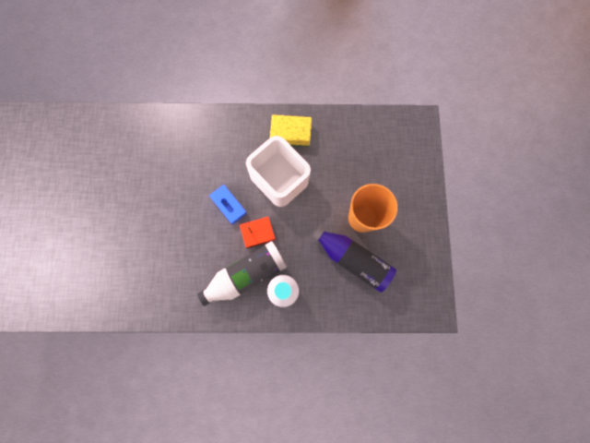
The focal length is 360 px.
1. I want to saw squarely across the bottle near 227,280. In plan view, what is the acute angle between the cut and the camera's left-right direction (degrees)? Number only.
56
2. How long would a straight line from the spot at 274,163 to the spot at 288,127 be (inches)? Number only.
3.4
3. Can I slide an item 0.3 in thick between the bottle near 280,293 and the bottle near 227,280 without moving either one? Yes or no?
Yes.
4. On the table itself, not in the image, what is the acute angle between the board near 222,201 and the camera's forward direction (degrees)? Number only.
43
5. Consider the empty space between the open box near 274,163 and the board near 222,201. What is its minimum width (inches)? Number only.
2.2
